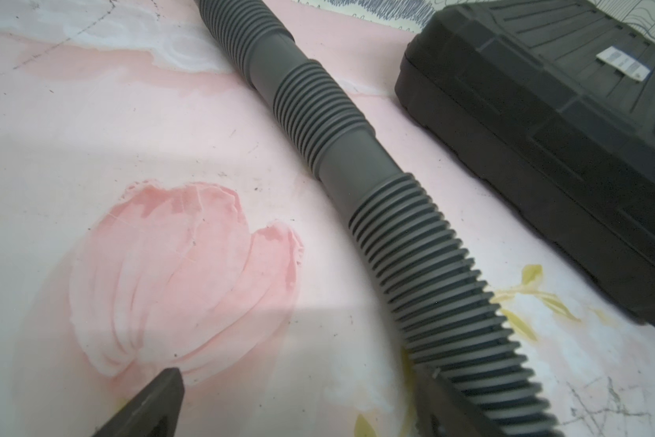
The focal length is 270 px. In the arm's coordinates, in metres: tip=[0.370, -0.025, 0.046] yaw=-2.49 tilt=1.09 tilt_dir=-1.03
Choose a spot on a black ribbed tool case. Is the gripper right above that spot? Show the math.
Black ribbed tool case: pixel (557, 114)
Going straight down, the gripper lands at: (284, 392)
Offset right in the picture ≈ 0.166 m
Offset up in the picture ≈ 0.145 m
Picture right, in the arm's axes = (cos(yaw), sin(yaw)) = (cos(-2.49), sin(-2.49)) = (-0.795, -0.606)
Picture up, in the arm's axes = (-sin(yaw), cos(yaw)) = (0.606, -0.795)
Move = offset right * picture right + offset up * picture up = 0.166 * (-0.795, -0.606) + 0.145 * (0.606, -0.795) = (-0.044, -0.216) m
New position = tip + move = (0.370, -0.025) + (-0.044, -0.216) = (0.326, -0.241) m
Length of the move = sqrt((-0.044)^2 + (-0.216)^2) = 0.220 m
Lined up (within 0.02 m)? 0.220 >= 0.02, so no
